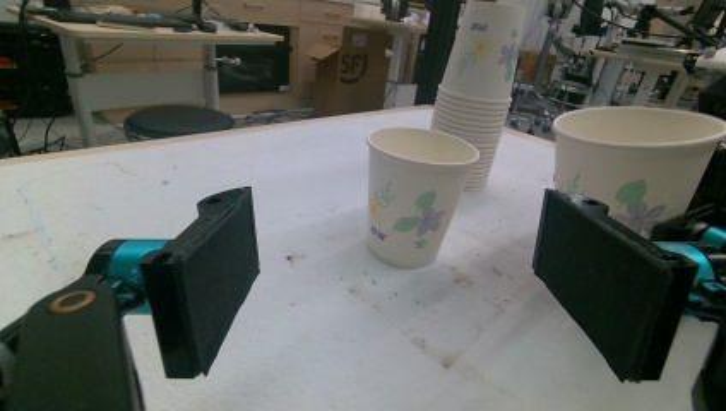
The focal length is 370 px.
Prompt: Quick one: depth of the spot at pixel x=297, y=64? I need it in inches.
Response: around 110.0 inches

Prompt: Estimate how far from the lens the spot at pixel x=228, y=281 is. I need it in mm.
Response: around 84 millimeters

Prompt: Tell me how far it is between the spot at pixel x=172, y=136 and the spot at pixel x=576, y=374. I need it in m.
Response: around 1.101 meters

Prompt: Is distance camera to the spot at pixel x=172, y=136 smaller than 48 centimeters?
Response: no

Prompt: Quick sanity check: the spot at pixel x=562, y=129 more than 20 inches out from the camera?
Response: no

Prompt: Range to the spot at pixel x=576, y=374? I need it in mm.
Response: around 194 millimeters

